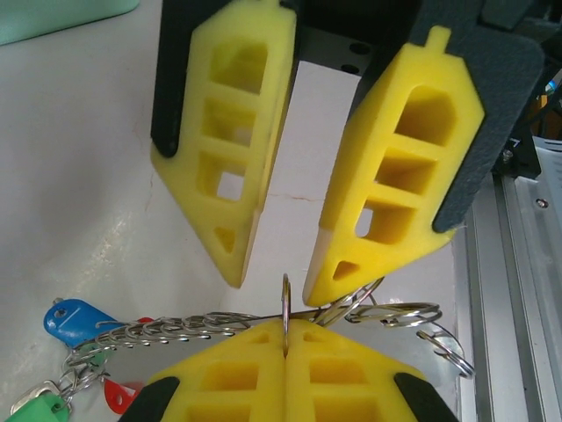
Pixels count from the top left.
Q: In a sideways sweep starting at the far left edge of the camera view, does the gripper line up with the blue key at pixel (x=73, y=321) after or before its current spot?
A: before
Q: Would shifting the gripper to the left, as the camera sees it, shrink its sideways misalignment with the blue key at pixel (x=73, y=321)?
A: yes
